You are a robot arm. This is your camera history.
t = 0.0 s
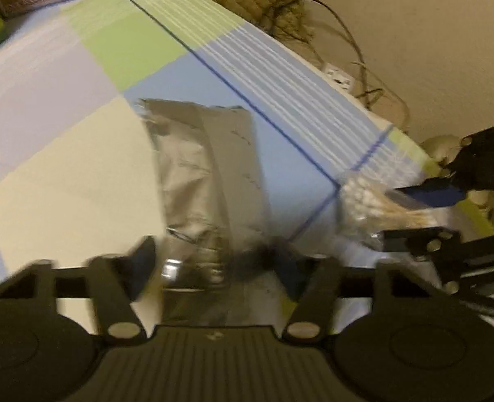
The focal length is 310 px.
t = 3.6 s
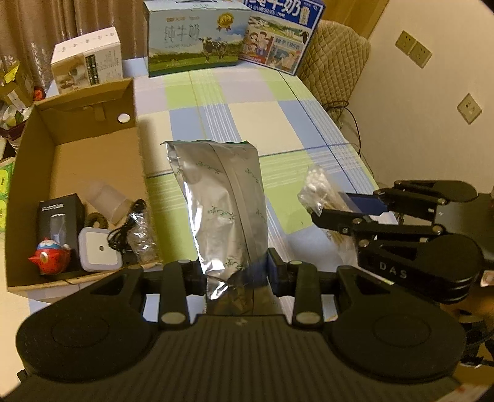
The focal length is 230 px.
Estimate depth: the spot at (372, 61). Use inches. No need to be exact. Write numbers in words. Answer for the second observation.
Thirty-two inches
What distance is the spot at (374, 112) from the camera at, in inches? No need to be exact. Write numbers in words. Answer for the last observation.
Thirty-six inches
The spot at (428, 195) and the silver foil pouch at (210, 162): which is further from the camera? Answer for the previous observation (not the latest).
The spot at (428, 195)
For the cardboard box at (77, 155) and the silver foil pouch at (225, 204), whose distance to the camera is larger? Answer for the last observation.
The cardboard box
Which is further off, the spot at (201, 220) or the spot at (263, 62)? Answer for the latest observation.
The spot at (263, 62)
